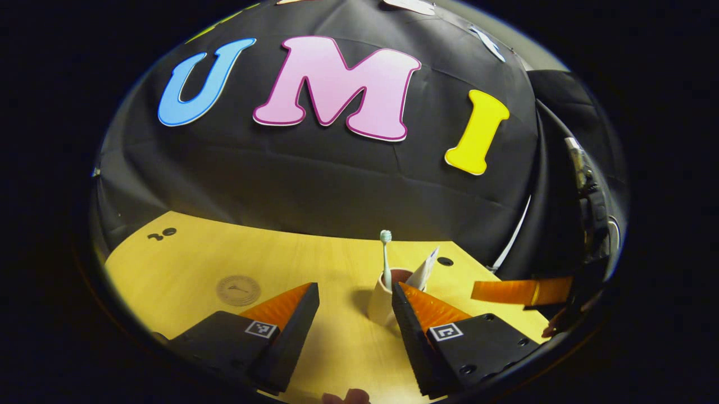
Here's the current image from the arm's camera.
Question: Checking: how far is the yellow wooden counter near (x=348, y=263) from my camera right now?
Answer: 42.7 cm.

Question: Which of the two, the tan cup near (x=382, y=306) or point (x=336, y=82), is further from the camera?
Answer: Point (x=336, y=82).

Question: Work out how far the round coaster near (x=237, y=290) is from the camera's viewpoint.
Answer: 25.1 cm.

